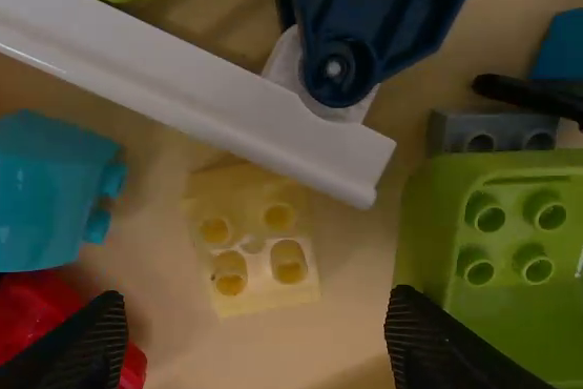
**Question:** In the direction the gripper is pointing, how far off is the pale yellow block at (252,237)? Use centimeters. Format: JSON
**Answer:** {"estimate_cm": 2.6}

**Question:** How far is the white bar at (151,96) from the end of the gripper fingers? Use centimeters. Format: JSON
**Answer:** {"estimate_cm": 5.4}

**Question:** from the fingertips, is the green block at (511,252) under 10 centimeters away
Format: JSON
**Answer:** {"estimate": true}

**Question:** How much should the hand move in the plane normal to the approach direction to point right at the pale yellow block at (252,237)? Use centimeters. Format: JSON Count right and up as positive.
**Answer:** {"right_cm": -0.1, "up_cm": 0.2}

